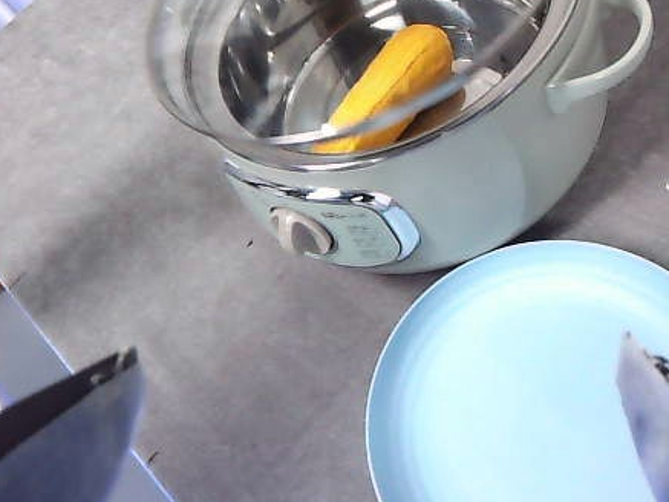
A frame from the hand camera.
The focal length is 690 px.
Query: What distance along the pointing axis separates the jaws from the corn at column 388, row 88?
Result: The corn at column 388, row 88 is 0.311 metres ahead.
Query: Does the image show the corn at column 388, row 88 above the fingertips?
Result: Yes.
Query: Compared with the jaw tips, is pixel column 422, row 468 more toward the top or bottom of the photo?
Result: Pixel column 422, row 468 is closer to the bottom edge than the jaw tips.
